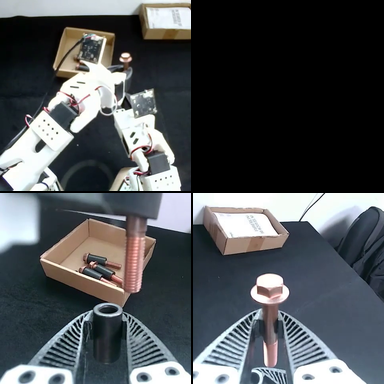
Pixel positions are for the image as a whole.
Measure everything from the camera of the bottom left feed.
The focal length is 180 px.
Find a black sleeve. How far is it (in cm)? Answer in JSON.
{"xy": [107, 332], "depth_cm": 11.6}
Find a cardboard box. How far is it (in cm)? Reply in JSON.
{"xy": [82, 282], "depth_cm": 29.1}
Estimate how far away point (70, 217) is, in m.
0.476
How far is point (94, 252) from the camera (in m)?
0.382
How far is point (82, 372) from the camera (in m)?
0.088
